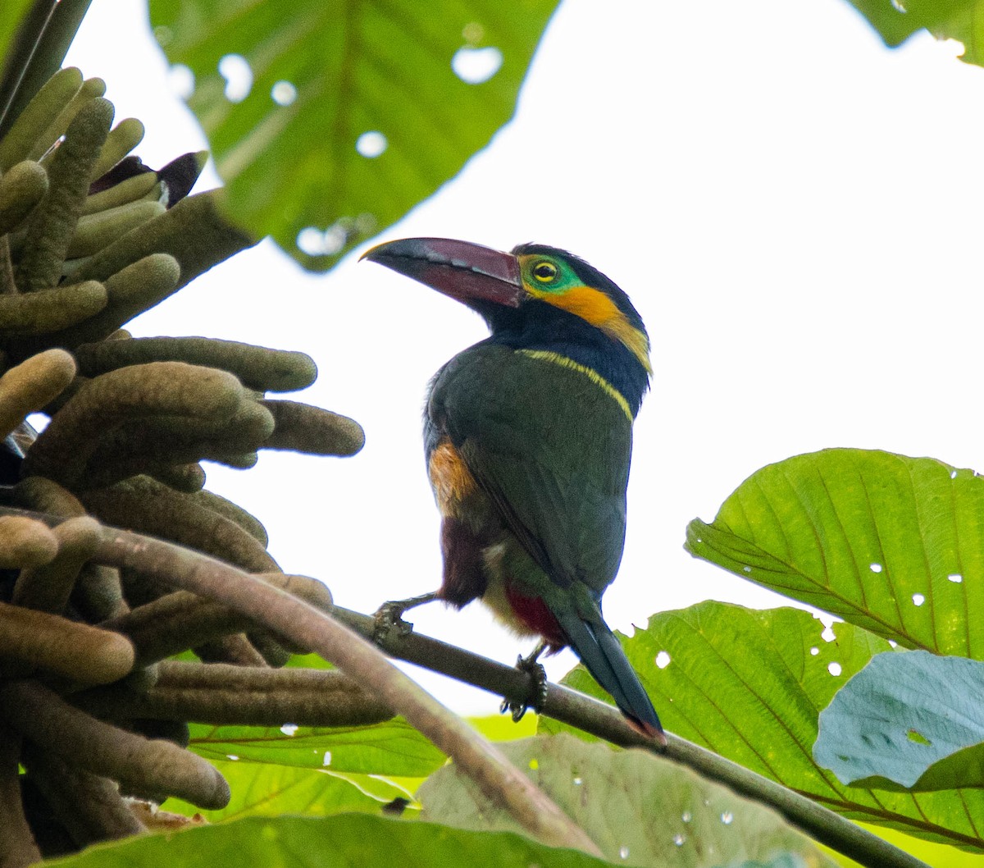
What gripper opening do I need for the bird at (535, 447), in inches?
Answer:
3.8 in
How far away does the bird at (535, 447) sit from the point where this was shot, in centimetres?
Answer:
85.4 cm
